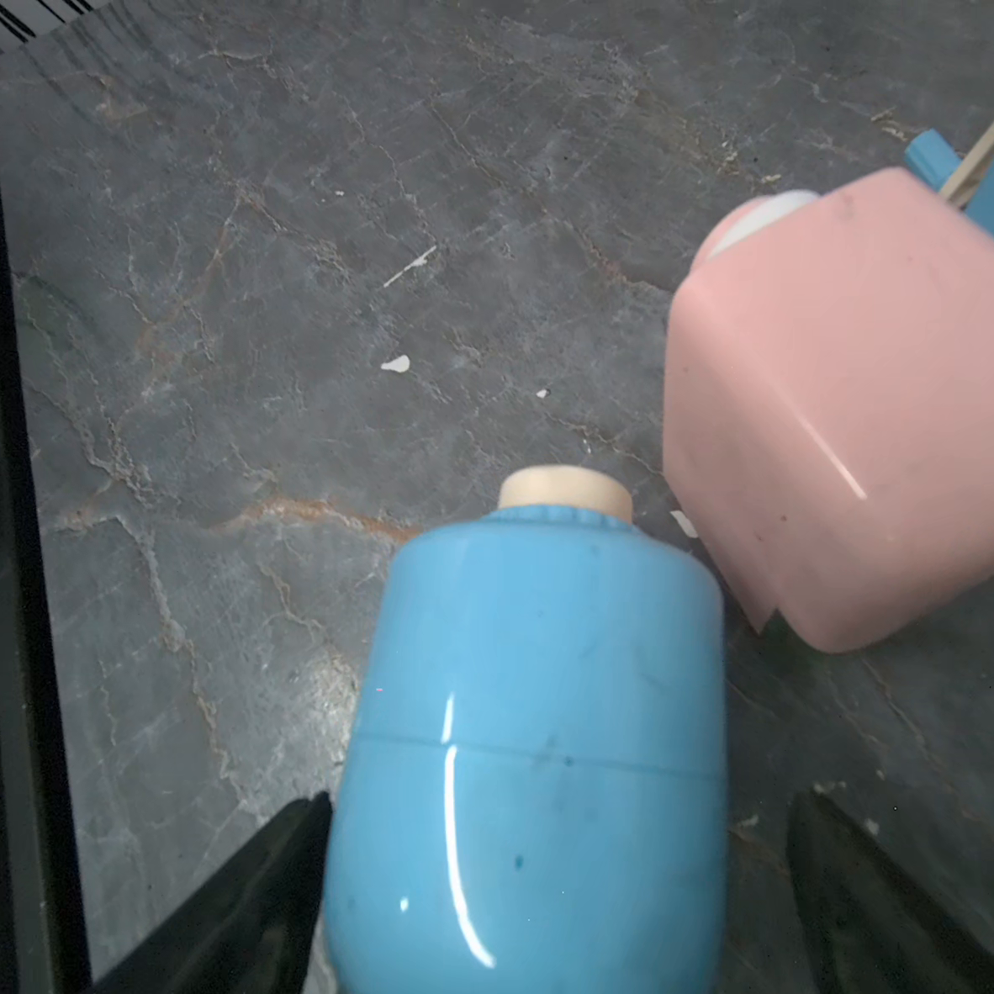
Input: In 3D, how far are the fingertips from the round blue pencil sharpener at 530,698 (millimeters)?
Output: 40 mm.
